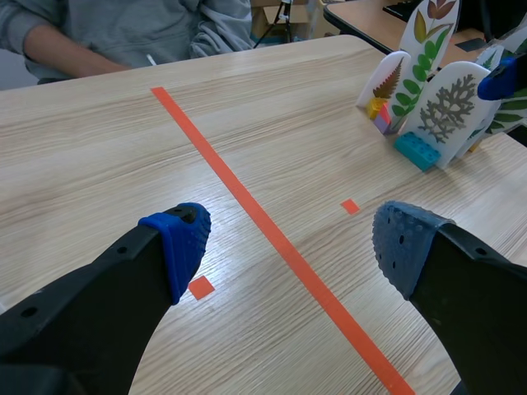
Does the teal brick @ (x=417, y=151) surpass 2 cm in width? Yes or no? Yes
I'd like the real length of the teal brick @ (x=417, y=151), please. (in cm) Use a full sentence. Measured along its longest side, the teal brick @ (x=417, y=151) is about 7.1 cm.
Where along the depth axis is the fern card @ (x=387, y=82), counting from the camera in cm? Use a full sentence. In camera coordinates, the fern card @ (x=387, y=82) has a depth of 52.6 cm.
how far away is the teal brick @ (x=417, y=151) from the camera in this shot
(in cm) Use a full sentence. The teal brick @ (x=417, y=151) appears at a camera distance of 49.6 cm.
